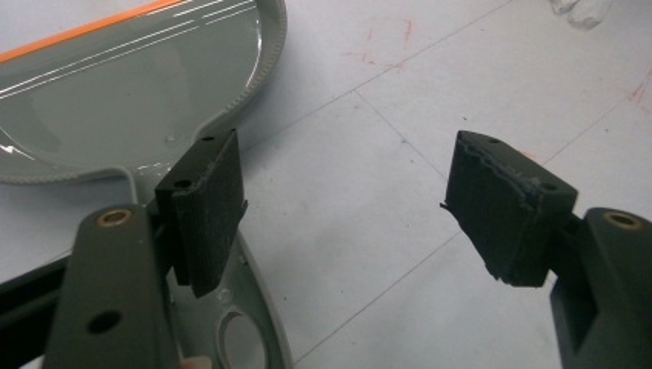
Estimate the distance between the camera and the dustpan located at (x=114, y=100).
About 179 millimeters

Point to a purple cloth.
Can't see any purple cloth

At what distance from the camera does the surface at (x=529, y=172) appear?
About 79 millimeters

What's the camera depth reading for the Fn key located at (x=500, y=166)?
No Fn key visible

